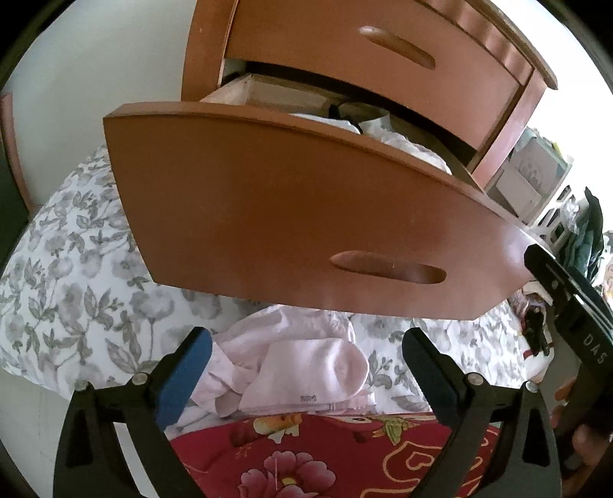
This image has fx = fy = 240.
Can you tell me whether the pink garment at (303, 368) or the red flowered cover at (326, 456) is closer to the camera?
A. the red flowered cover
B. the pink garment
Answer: A
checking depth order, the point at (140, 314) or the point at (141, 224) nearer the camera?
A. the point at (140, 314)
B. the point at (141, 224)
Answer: B
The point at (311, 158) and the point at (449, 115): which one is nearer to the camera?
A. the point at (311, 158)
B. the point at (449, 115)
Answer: A
